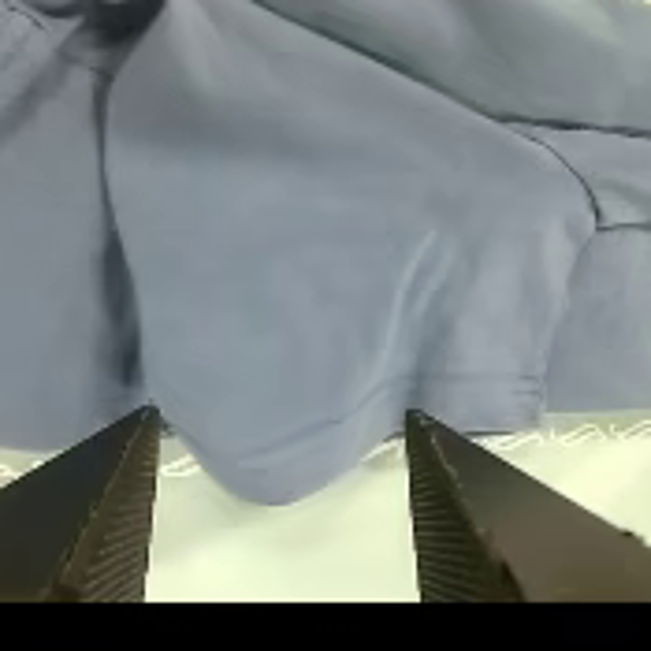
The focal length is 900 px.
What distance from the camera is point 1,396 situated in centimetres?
26.3

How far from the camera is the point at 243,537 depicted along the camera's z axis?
312mm

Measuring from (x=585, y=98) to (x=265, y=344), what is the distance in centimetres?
16.4

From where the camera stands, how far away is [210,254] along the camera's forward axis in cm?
28.9

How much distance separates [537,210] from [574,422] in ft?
0.30

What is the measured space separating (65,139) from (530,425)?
8.45 inches

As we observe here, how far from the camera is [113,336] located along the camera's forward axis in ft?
0.91

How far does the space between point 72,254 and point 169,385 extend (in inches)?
2.06

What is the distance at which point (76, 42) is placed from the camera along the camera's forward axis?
25.4 centimetres

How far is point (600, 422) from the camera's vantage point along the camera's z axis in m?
0.39

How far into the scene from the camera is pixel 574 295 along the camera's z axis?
368 mm

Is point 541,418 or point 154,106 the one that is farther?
point 541,418

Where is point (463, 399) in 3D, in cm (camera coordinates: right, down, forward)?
(5.3, 2.9, 34.8)

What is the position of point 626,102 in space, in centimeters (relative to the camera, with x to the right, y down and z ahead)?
(12.2, -9.1, 36.4)

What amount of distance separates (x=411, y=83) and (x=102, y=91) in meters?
0.11

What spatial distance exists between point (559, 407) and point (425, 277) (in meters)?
0.09

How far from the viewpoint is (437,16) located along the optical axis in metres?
0.32

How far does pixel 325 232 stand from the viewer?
0.31 m

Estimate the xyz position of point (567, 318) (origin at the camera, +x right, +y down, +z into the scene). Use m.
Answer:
(0.098, -0.003, 0.367)

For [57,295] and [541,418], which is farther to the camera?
[541,418]
